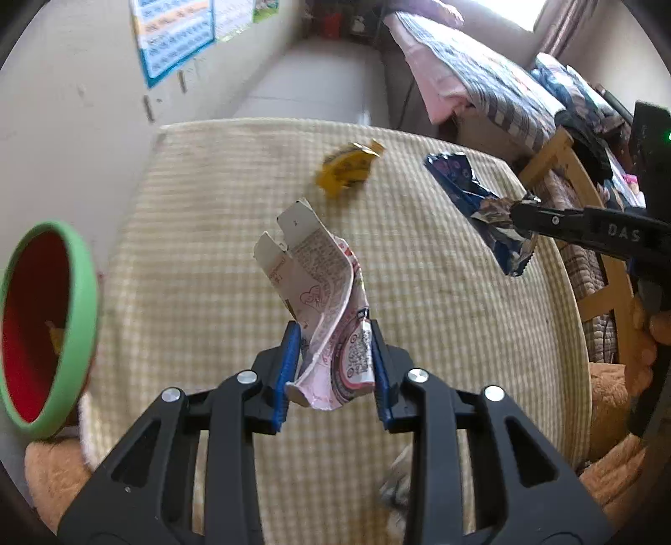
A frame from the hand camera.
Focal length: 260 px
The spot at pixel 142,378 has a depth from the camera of 5.8 inches.
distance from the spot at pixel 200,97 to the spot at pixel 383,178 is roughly 32.2 inches
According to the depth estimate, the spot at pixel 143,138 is 18.7 inches from the camera.
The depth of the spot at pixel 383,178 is 11.0 inches.
